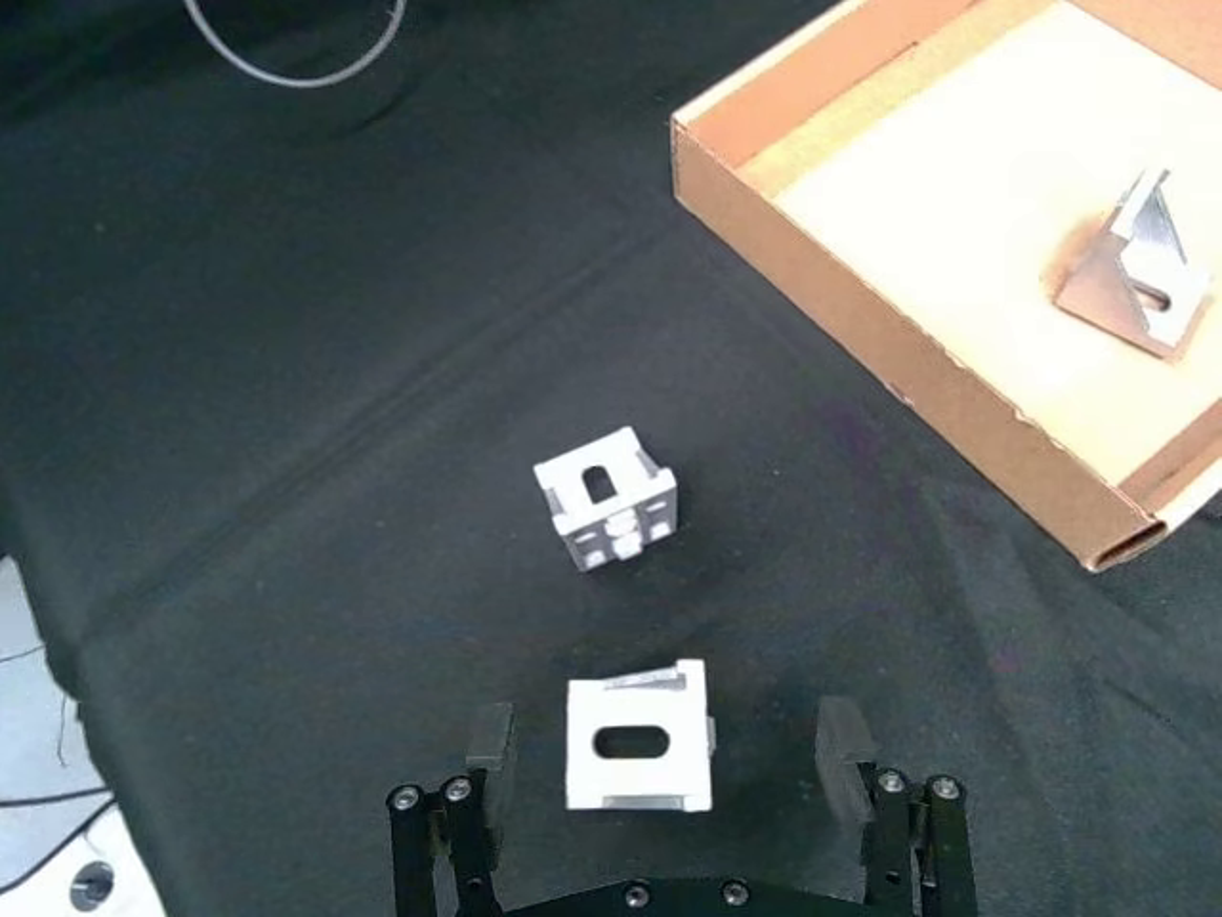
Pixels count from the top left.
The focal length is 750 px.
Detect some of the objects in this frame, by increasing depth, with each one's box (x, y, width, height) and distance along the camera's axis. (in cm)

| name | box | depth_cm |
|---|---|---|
| silver metal bracket | [565, 659, 151, 153] | 20.3 |
| silver metal bracket | [535, 428, 143, 143] | 24.8 |
| silver metal bracket | [1056, 168, 155, 189] | 25.8 |
| brown cardboard box | [672, 0, 550, 569] | 29.1 |

